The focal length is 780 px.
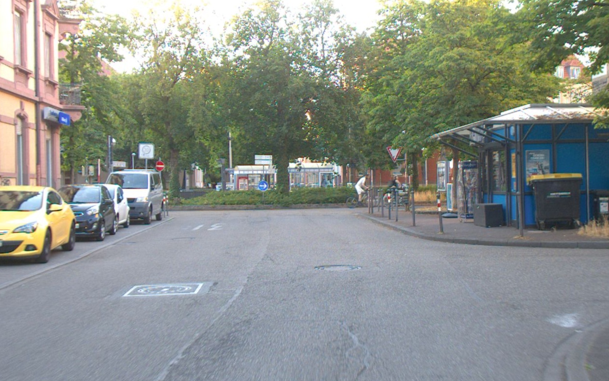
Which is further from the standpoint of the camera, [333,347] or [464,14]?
[464,14]

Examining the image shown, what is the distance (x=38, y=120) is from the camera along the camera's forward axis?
31.0 m

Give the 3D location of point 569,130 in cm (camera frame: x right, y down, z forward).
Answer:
(694, -150, 2040)

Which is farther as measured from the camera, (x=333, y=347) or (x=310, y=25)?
(x=310, y=25)

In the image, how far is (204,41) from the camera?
46426 mm

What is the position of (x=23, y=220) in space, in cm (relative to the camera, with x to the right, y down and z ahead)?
(-548, 56, 1530)

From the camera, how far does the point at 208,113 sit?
45.6m

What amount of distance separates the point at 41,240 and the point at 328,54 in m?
34.8

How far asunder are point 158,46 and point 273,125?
27.4ft

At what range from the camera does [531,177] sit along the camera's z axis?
20.4 metres

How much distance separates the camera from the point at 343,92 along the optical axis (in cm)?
4557

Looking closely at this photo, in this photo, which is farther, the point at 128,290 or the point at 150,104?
the point at 150,104

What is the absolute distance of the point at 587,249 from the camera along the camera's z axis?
1648 cm

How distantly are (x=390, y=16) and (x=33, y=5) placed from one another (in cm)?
2510

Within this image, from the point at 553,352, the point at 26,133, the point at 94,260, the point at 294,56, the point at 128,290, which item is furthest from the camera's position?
the point at 294,56

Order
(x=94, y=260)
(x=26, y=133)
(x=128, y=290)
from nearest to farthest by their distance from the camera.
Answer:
(x=128, y=290), (x=94, y=260), (x=26, y=133)

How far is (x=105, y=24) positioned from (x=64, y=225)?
23448mm

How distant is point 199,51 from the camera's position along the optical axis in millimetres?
46049

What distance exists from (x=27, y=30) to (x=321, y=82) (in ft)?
58.9

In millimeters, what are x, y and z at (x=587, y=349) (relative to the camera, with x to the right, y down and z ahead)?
(2518, 1348, 6966)

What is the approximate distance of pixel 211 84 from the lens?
47400 mm

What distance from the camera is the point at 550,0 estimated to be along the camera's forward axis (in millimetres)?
17799

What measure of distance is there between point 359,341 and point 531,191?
13.9 meters
